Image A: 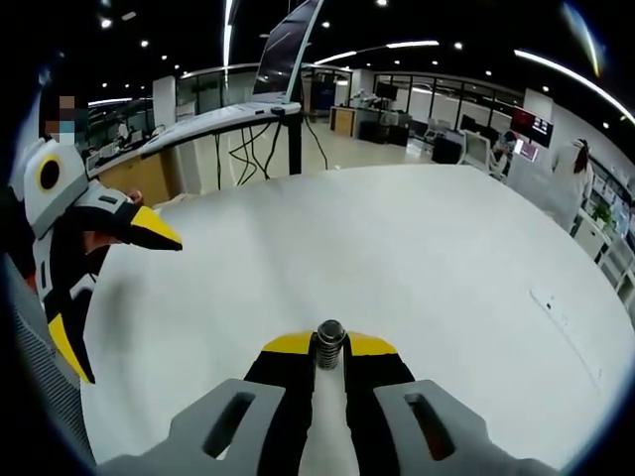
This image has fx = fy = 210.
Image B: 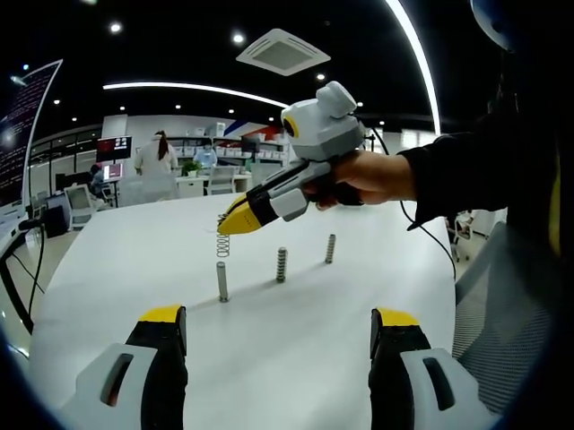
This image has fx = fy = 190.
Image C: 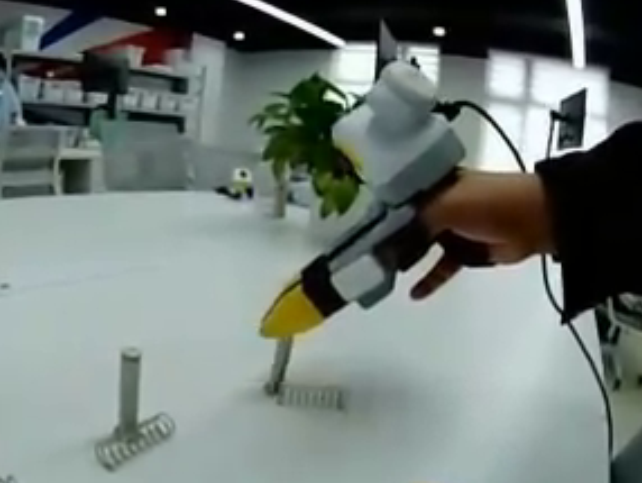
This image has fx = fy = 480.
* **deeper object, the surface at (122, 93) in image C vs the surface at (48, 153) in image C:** The surface at (122, 93) in image C.
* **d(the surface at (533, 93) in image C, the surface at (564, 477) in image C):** 556.3 cm.
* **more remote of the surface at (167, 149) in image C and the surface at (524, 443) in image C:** The surface at (167, 149) in image C.
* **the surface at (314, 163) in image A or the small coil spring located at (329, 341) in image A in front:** The small coil spring located at (329, 341) in image A.
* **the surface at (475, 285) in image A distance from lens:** 20.6 cm.
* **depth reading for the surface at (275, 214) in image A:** 30.1 cm.
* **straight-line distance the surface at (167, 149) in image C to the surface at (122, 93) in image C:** 193.0 cm.
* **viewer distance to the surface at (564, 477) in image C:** 28.5 cm.
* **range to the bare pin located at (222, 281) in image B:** 22.9 cm.
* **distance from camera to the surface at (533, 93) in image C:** 496.9 cm.
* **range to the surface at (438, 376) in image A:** 12.8 cm.
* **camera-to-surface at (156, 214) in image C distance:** 99.1 cm.
